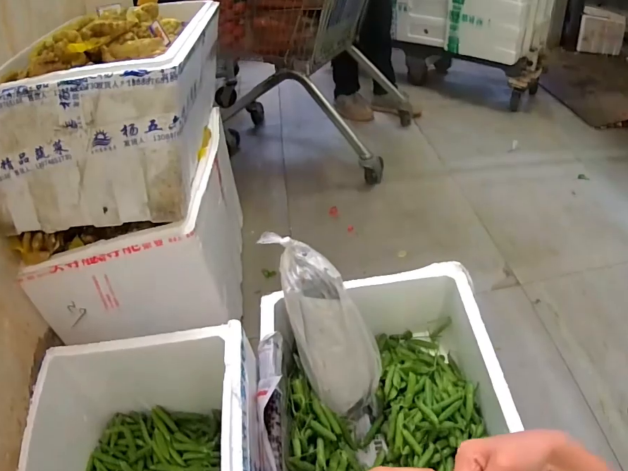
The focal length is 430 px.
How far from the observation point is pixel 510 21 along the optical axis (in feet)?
5.148

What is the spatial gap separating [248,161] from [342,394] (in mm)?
1176

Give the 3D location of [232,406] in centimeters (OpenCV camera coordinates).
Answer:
(-13.2, 24.7, 60.4)

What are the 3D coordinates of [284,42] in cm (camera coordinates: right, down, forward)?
(-12.7, -64.8, 136.0)

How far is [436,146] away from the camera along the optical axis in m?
1.656

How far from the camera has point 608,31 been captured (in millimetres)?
2324

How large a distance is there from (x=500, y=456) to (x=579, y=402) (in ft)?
2.318

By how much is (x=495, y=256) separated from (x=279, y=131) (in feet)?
3.849

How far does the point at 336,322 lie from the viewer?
30.94 inches

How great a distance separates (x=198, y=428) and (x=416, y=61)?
192.8 cm

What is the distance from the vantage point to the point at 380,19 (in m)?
1.622

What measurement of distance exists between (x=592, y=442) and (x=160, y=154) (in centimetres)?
101.4

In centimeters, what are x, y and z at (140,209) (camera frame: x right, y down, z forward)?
(-31.9, -5.3, 74.3)

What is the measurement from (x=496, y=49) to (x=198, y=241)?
1.556 metres

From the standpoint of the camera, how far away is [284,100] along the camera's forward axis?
2204 millimetres

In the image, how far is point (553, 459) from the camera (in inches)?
11.08

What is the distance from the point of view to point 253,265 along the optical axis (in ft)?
4.153

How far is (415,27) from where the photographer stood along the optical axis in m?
1.888
